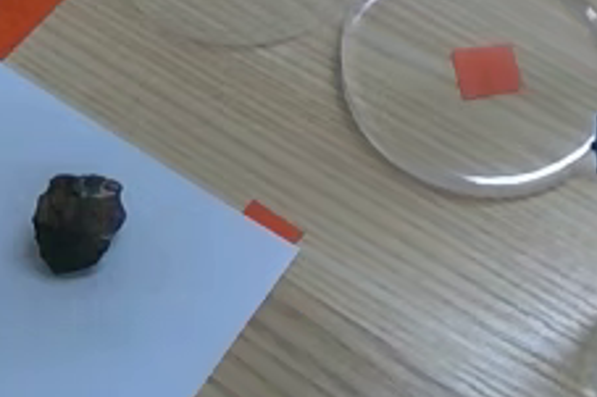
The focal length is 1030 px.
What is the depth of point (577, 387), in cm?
28.3
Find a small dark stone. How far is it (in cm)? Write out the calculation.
Location: (77, 219)
Edges: (80, 177), (80, 269)
Size in the image = 269 - 177 = 92 px
Actual size ≈ 2.6 cm
Distance = focal length * actual size / size in the image = 1030 * 2.6 / 92 = 29.1 cm
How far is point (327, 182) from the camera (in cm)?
31.4
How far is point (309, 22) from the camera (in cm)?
34.5
